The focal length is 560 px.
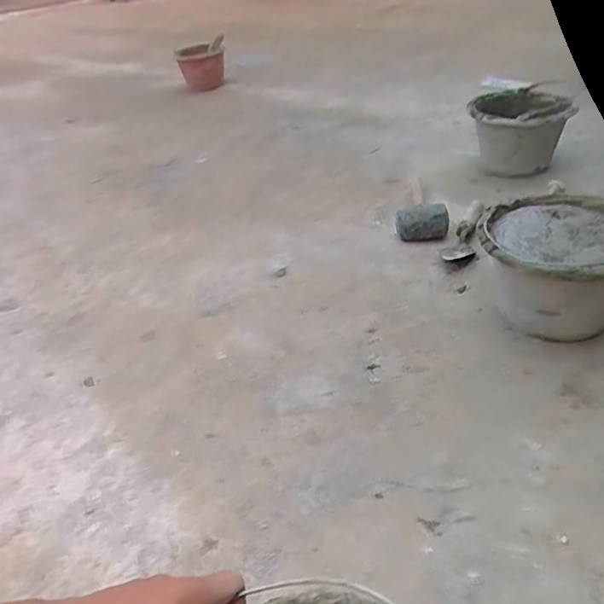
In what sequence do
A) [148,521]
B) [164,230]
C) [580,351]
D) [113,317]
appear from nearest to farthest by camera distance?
[148,521], [580,351], [113,317], [164,230]

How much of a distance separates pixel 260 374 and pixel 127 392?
8.11 inches

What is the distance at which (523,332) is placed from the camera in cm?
89.7

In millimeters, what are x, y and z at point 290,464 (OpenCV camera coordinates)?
(-15, 208, 715)

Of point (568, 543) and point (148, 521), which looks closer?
point (568, 543)

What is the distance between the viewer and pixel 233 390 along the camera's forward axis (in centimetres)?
84.2

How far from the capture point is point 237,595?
0.376m

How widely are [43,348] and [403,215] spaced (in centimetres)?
72.9

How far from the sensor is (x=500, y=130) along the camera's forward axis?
51.08 inches

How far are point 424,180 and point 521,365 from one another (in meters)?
0.710

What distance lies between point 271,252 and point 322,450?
55.4 cm

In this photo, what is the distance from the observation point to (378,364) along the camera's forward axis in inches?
34.14

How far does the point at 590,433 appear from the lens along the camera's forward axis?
2.368ft

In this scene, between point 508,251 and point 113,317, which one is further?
point 113,317

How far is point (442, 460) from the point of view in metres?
0.697

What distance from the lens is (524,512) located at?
63.8 cm

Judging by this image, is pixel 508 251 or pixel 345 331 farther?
pixel 345 331

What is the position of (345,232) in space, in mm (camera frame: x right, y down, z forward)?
(97, -156, 1260)

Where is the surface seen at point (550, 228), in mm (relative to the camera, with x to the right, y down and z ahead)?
(382, -113, 861)

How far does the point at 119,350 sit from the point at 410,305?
0.508 meters

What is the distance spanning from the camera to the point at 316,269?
1.121 m

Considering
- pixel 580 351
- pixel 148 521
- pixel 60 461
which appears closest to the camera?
pixel 148 521

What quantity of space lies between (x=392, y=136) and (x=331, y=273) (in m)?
0.865
